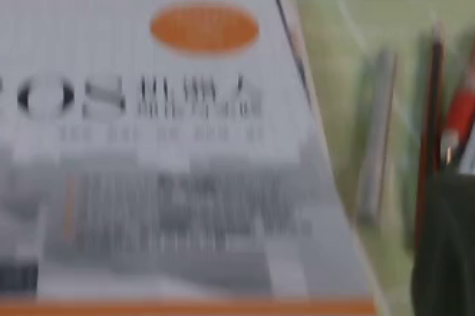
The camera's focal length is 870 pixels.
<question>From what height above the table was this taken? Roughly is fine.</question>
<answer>23 centimetres</answer>
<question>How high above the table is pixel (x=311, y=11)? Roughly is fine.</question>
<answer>0 centimetres</answer>
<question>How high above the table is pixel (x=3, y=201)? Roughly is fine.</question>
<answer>4 centimetres</answer>
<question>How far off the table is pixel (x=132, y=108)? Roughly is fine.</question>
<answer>4 centimetres</answer>
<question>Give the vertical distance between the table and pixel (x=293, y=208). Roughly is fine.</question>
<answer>4 centimetres</answer>
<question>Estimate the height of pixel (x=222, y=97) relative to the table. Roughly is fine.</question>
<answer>4 centimetres</answer>
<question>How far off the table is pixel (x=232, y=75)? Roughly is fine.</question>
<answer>4 centimetres</answer>
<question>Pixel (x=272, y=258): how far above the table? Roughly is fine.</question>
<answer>4 centimetres</answer>
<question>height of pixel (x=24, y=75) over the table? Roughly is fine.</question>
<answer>4 centimetres</answer>
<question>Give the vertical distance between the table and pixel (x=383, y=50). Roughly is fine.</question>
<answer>0 centimetres</answer>
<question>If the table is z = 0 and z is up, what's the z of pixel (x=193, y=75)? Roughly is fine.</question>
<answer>4 centimetres</answer>
